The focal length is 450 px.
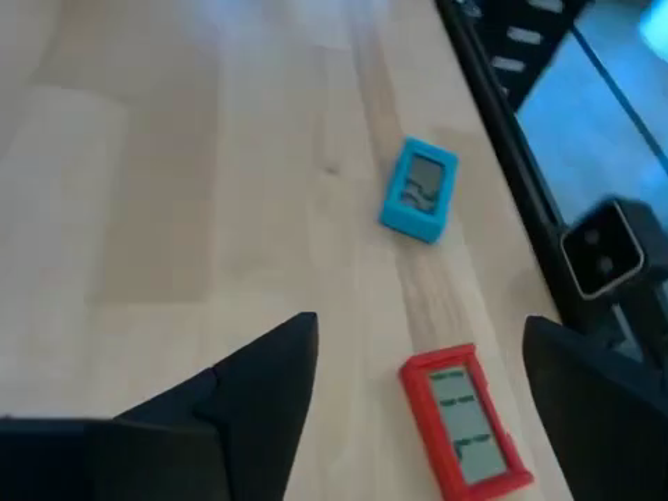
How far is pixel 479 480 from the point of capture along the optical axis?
0.175 m

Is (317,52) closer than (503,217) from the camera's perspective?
No

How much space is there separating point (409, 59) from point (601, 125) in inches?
84.64

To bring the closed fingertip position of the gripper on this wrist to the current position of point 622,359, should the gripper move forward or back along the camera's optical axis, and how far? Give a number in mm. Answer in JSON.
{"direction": "back", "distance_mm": 33}

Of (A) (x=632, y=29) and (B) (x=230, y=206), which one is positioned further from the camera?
(A) (x=632, y=29)

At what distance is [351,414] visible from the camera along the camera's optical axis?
192 millimetres

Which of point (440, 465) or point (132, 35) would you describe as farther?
point (132, 35)

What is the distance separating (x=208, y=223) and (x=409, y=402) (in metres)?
0.130

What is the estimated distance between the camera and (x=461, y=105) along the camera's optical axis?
33.9cm

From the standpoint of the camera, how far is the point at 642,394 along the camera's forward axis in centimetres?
6.2

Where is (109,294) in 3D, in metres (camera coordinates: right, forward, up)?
(-0.095, 0.201, -0.019)

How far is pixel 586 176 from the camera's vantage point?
1.797 meters

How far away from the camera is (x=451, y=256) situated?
0.252 metres

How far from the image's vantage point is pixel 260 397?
7.2 centimetres

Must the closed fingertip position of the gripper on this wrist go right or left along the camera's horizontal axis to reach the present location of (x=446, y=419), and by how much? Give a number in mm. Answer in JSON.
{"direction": "right", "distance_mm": 27}

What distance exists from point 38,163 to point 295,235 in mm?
127

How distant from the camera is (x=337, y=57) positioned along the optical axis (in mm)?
336

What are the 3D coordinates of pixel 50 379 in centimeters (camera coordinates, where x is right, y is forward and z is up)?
(-10.6, 17.8, -4.8)

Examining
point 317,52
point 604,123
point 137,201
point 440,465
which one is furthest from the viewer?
point 604,123

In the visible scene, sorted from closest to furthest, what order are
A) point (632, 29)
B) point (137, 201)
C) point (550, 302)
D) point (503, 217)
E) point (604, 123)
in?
point (137, 201)
point (550, 302)
point (503, 217)
point (604, 123)
point (632, 29)

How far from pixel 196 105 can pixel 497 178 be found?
0.649 feet

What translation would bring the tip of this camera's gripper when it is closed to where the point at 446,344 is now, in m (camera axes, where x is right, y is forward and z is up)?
(0.035, 0.112, -0.027)

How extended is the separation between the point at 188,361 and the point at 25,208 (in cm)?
10.5

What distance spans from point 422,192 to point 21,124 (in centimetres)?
21.0

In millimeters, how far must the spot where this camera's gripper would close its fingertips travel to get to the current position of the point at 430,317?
123

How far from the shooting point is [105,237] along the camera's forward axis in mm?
215

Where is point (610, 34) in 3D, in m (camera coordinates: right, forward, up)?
(1.726, 2.654, 1.356)
